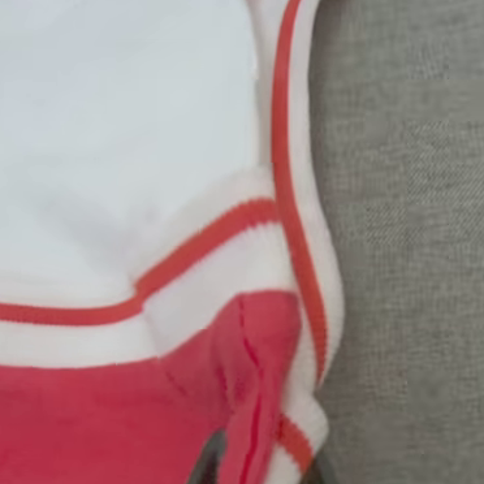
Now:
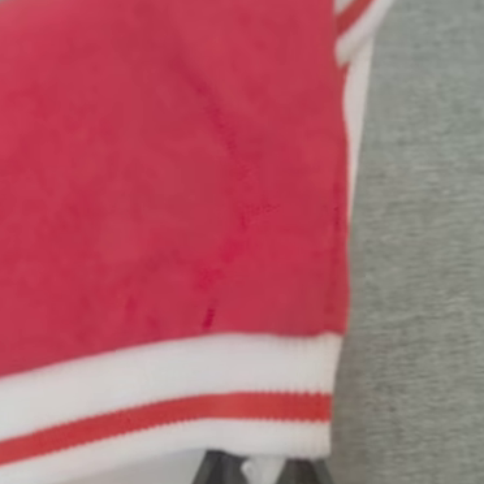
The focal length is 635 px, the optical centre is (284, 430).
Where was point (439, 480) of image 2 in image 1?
out of view
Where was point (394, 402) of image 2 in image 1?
out of view
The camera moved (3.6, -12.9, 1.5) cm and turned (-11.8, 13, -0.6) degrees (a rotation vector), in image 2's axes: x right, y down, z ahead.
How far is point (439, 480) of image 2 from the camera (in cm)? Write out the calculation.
In image 1: out of view, so can't triangulate
Depth by eye ≈ 12.7 cm
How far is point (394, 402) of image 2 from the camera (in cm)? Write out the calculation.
In image 1: out of view, so can't triangulate
Depth by eye ≈ 12.7 cm
